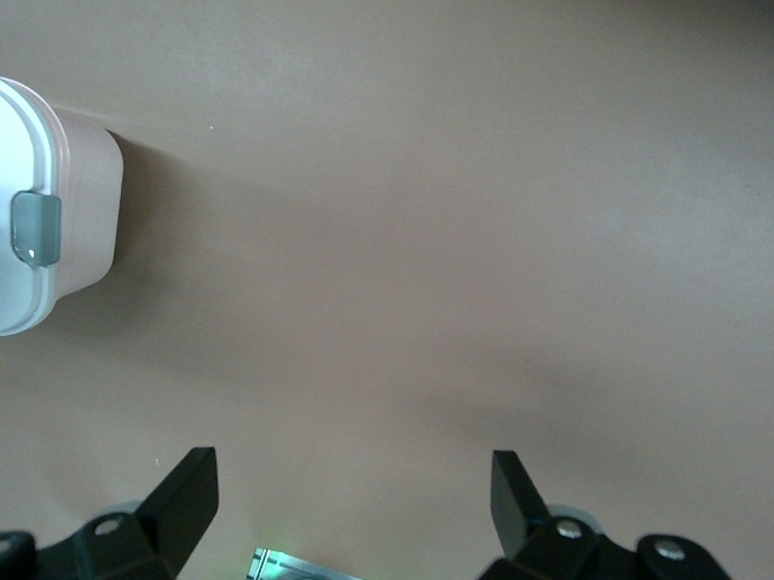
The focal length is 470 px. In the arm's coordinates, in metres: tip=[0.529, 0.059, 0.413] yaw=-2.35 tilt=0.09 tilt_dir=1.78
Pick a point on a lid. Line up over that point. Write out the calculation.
Lid: at (30, 206)
Going straight down, the gripper lands at: (393, 277)
Error right in the image ~ -0.316 m
Error up in the image ~ 0.092 m
Image right, in the arm's axes = (cos(yaw), sin(yaw)) = (cos(-2.35), sin(-2.35)) = (-0.703, -0.711)
Image up, in the arm's axes = (-sin(yaw), cos(yaw)) = (0.711, -0.703)
Move = error right * image right + error up * image up = -0.316 * (-0.703, -0.711) + 0.092 * (0.711, -0.703) = (0.288, 0.160) m
Goal = tip + move = (0.529, 0.059) + (0.288, 0.160) = (0.817, 0.219) m
Length of the move = sqrt(0.288**2 + 0.160**2) = 0.329 m
Lined up already (within 0.02 m)? 0.329 >= 0.02, so no
